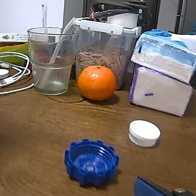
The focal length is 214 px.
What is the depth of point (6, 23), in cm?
265.6
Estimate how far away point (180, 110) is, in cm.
33.4
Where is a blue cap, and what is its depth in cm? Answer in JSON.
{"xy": [91, 163], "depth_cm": 21.8}
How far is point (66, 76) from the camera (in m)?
0.370
